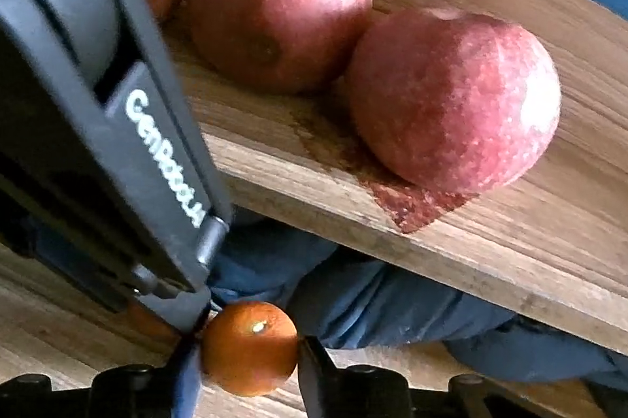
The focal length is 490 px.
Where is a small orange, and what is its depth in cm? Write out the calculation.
Pixel: (249, 345)
Edges: (249, 301), (249, 396)
Span in the image = 396 - 301 = 95 px
Actual span ~ 2.8 cm
Depth = focal length * actual span / span in the image = 490 * 2.8 / 95 = 14.4 cm
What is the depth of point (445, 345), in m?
0.19
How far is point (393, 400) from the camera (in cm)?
8.3
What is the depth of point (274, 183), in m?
0.14
